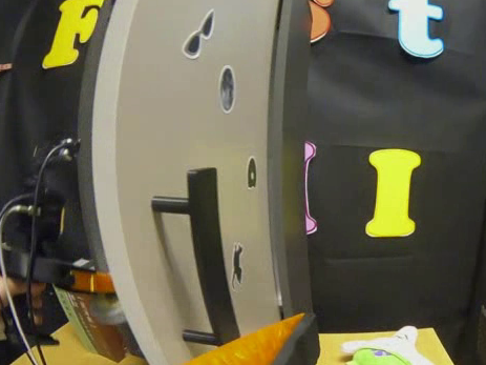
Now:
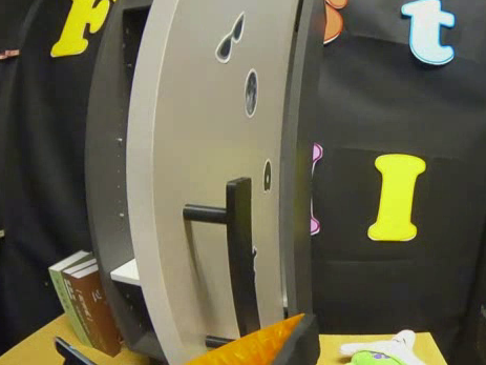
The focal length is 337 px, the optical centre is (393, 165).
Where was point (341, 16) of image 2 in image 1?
[328, 14]
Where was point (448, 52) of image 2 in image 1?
[438, 44]
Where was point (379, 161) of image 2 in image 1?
[373, 157]
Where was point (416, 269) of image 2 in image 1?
[416, 265]
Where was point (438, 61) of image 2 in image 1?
[428, 54]
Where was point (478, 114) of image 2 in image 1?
[471, 105]
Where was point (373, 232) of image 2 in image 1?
[371, 229]
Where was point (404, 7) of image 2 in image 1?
[391, 2]
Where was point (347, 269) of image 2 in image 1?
[347, 267]
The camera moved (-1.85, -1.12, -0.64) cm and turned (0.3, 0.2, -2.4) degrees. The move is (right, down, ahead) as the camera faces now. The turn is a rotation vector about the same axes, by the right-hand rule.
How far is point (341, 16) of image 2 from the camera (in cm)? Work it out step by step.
In image 1: (328, 14)
Lens distortion: too large to triangulate
Depth ≈ 86.6 cm
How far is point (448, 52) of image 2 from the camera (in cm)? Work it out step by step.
In image 1: (438, 44)
Lens distortion: too large to triangulate
Depth ≈ 96.1 cm
